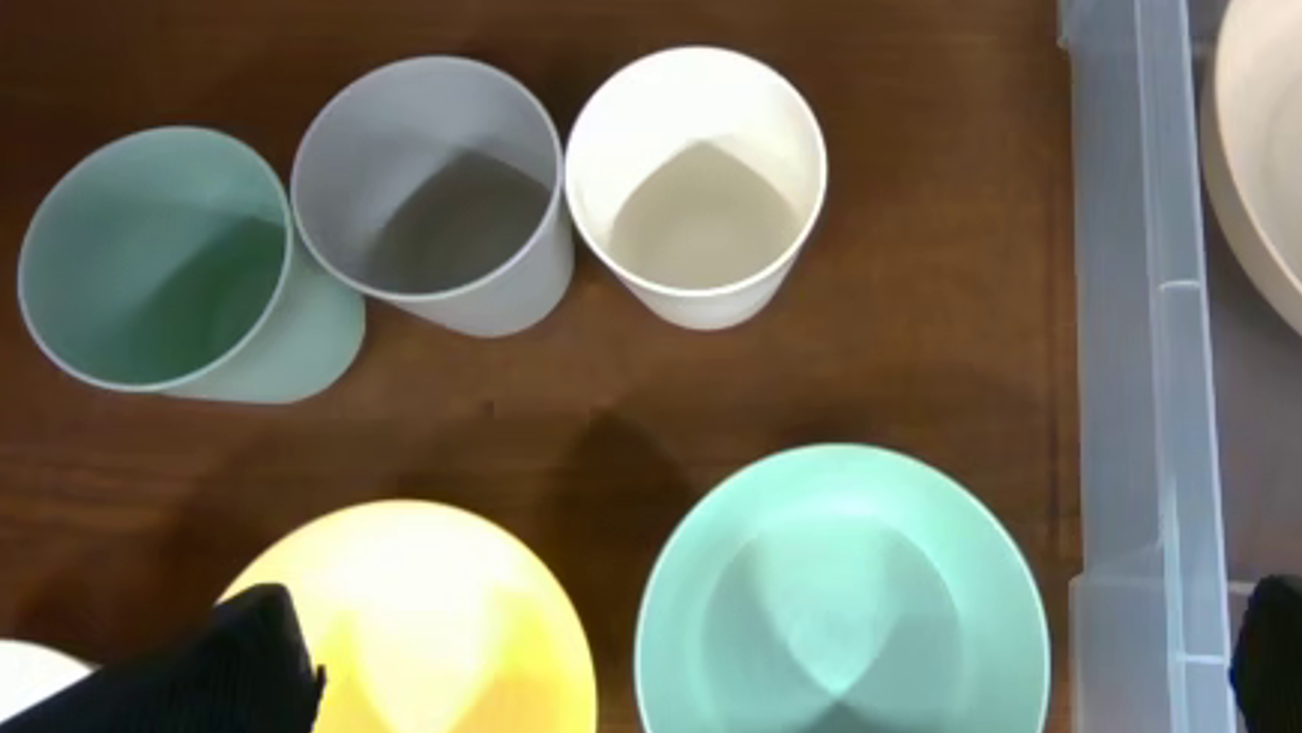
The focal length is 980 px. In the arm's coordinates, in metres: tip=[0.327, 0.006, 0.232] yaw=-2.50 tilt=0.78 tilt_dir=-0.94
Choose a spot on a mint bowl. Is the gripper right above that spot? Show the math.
Mint bowl: pixel (842, 629)
Spot straight below the gripper: (771, 619)
Offset right in the image ≈ 0.024 m
Offset up in the image ≈ -0.003 m
Image right, in the arm's axes = (cos(yaw), sin(yaw)) = (cos(-2.50), sin(-2.50)) = (-0.801, -0.598)
Image up, in the arm's axes = (-sin(yaw), cos(yaw)) = (0.598, -0.801)
Move = offset right × image right + offset up × image up = 0.024 × (-0.801, -0.598) + (-0.003) × (0.598, -0.801) = (-0.021, -0.012) m
Goal = tip + move = (0.327, 0.006) + (-0.021, -0.012) = (0.306, -0.006) m
Distance to move = √((-0.021)² + (-0.012)²) = 0.024 m
Lined up (within 0.02 m)? 0.024 ≥ 0.02, so no
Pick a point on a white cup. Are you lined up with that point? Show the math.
White cup: pixel (692, 183)
Spot straight below the gripper: (771, 619)
Offset right in the image ≈ -0.030 m
Offset up in the image ≈ 0.152 m
Image right, in the arm's axes = (cos(yaw), sin(yaw)) = (cos(-2.50), sin(-2.50)) = (-0.801, -0.598)
Image up, in the arm's axes = (-sin(yaw), cos(yaw)) = (0.598, -0.801)
Move = offset right × image right + offset up × image up = -0.030 × (-0.801, -0.598) + 0.152 × (0.598, -0.801) = (0.115, -0.104) m
Goal = tip + move = (0.327, 0.006) + (0.115, -0.104) = (0.442, -0.098) m
Distance to move = √(0.115² + (-0.104)²) = 0.155 m
Lined up (within 0.02 m)? 0.155 ≥ 0.02, so no
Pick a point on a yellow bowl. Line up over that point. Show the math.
Yellow bowl: pixel (423, 644)
Spot straight below the gripper: (771, 619)
Offset right in the image ≈ -0.114 m
Offset up in the image ≈ -0.009 m
Image right, in the arm's axes = (cos(yaw), sin(yaw)) = (cos(-2.50), sin(-2.50)) = (-0.801, -0.598)
Image up, in the arm's axes = (-sin(yaw), cos(yaw)) = (0.598, -0.801)
Move = offset right × image right + offset up × image up = -0.114 × (-0.801, -0.598) + (-0.009) × (0.598, -0.801) = (0.086, 0.075) m
Goal = tip + move = (0.327, 0.006) + (0.086, 0.075) = (0.413, 0.081) m
Distance to move = √(0.086² + 0.075²) = 0.114 m
Lined up to begin with (within 0.02 m)? 0.114 ≥ 0.02, so no
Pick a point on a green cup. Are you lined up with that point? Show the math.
Green cup: pixel (166, 261)
Spot straight below the gripper: (771, 619)
Offset right in the image ≈ -0.200 m
Offset up in the image ≈ 0.110 m
Image right, in the arm's axes = (cos(yaw), sin(yaw)) = (cos(-2.50), sin(-2.50)) = (-0.801, -0.598)
Image up, in the arm's axes = (-sin(yaw), cos(yaw)) = (0.598, -0.801)
Move = offset right × image right + offset up × image up = -0.200 × (-0.801, -0.598) + 0.110 × (0.598, -0.801) = (0.226, 0.031) m
Goal = tip + move = (0.327, 0.006) + (0.226, 0.031) = (0.553, 0.037) m
Distance to move = √(0.226² + 0.031²) = 0.228 m
Lined up (within 0.02 m)? 0.228 ≥ 0.02, so no
